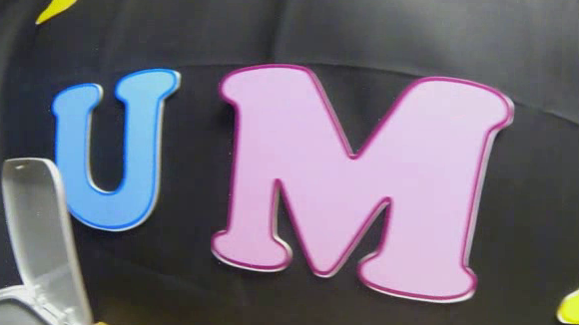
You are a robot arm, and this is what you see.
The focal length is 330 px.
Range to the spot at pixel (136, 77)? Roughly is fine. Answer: Approximately 565mm
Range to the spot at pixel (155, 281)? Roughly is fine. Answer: Approximately 581mm
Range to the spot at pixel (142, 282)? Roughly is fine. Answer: Approximately 593mm
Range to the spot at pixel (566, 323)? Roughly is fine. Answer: Approximately 320mm
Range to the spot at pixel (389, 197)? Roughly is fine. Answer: Approximately 437mm
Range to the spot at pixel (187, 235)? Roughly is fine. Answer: Approximately 550mm
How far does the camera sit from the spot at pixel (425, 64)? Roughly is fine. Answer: Approximately 431mm
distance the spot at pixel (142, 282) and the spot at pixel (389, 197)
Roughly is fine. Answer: Approximately 545mm
